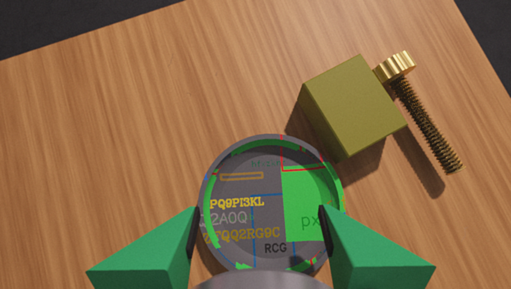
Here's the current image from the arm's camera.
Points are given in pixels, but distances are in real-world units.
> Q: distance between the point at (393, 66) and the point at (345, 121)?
about 5 centimetres
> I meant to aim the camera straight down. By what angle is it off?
about 12°
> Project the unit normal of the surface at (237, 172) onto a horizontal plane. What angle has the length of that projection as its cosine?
about 89°
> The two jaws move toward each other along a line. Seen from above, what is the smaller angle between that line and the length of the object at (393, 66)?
about 64°
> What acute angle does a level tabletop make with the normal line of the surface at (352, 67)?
about 90°
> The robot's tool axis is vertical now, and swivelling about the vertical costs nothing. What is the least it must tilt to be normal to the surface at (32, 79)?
about 0°
